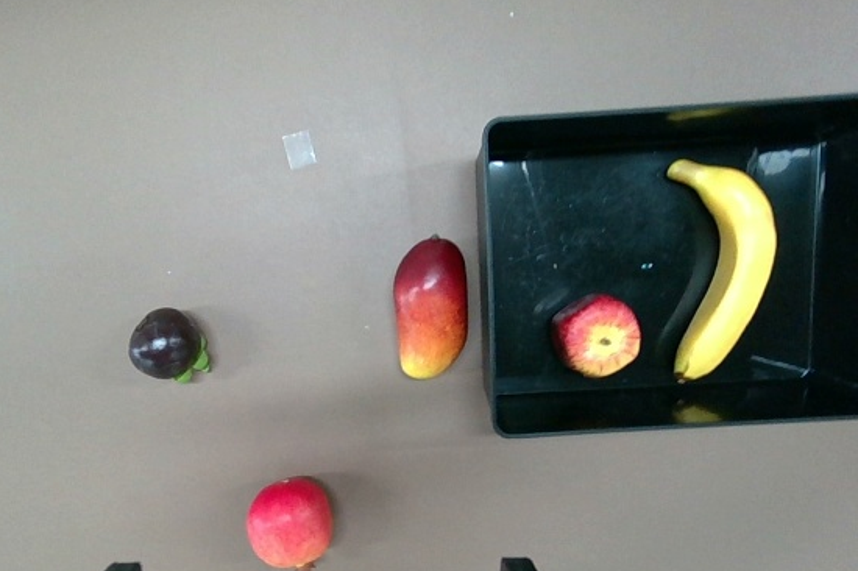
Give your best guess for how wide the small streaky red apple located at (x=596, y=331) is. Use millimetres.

About 68 millimeters.

